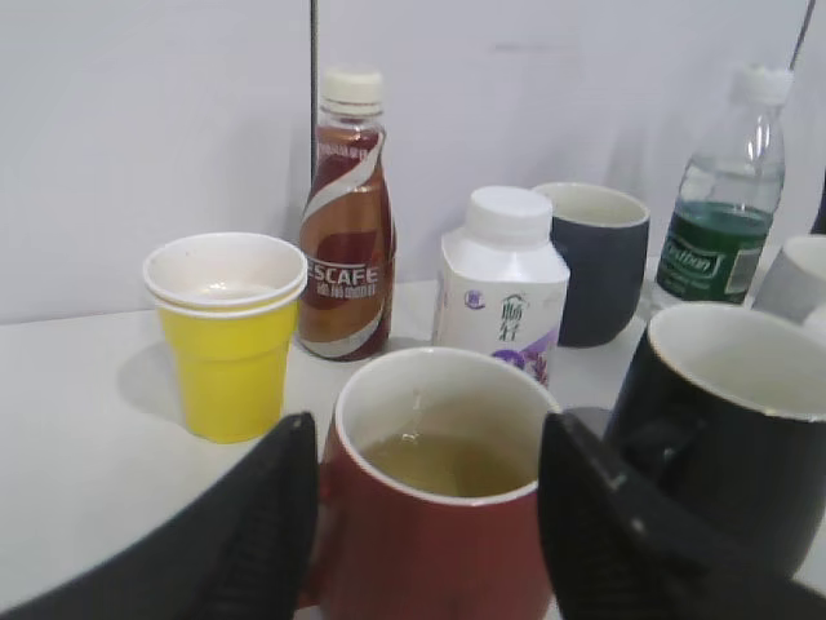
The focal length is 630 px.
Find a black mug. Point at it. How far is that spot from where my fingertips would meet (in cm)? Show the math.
Where the fingertips would meet: at (427, 476), depth ≈ 12.0 cm
Black mug: at (591, 226), depth ≈ 37.4 cm
Ahead = object depth - fingertip depth = 37.4 - 12.0 = 25.4 cm
Right of the fingertips ≈ 10.2 cm
Down from the fingertips ≈ -7.2 cm
Distance = sqrt(ahead^2 + right^2 + down^2) = sqrt(25.4^2 + 10.2^2 + (-7.2)^2) = 28.3 cm
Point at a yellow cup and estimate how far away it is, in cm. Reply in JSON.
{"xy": [230, 349], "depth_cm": 27.4}
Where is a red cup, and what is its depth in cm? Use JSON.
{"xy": [405, 552], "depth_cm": 18.3}
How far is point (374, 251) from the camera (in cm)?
34.6
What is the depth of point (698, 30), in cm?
47.1
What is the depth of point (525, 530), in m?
0.18
